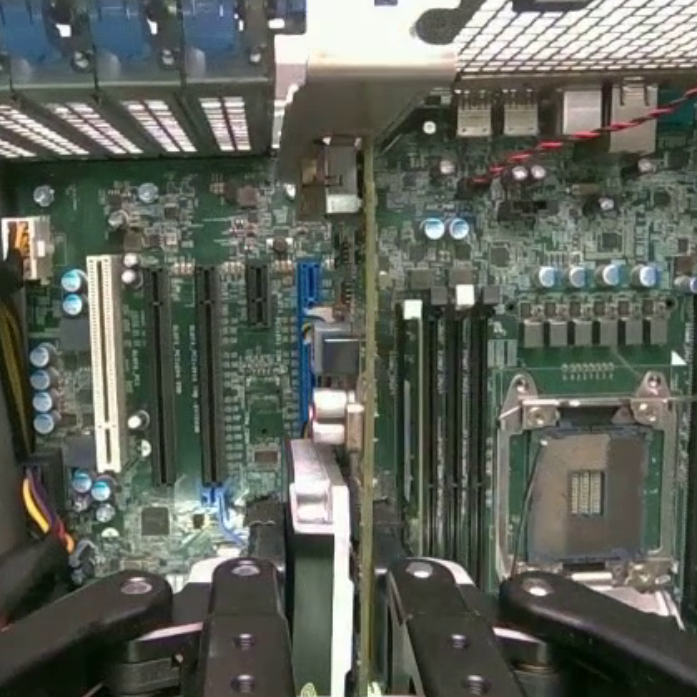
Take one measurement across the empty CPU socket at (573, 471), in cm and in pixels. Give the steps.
Actual size ≈ 7.5 cm
Edge pixels: (500, 469), (673, 475)
Apparent size = sqrt((673 - 500)^2 + (475 - 469)^2) = 173 px
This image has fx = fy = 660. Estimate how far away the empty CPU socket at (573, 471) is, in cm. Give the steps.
Depth = focal length * actual size / apparent size = 660 * 7.5 / 173 = 28.6 cm
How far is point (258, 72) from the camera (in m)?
0.156
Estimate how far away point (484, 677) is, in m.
0.076
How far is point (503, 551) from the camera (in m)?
0.278
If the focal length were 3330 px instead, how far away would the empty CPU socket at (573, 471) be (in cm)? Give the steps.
Depth = focal length * actual size / apparent size = 3330 * 7.5 / 173 = 144.4 cm
